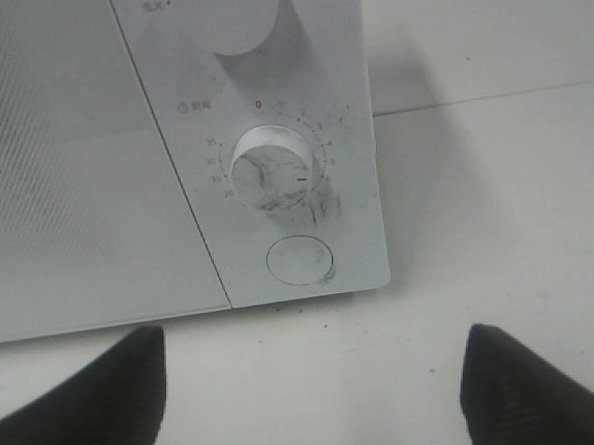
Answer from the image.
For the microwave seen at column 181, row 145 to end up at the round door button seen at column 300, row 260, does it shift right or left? Right.
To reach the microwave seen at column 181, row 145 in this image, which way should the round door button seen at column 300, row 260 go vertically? Up.
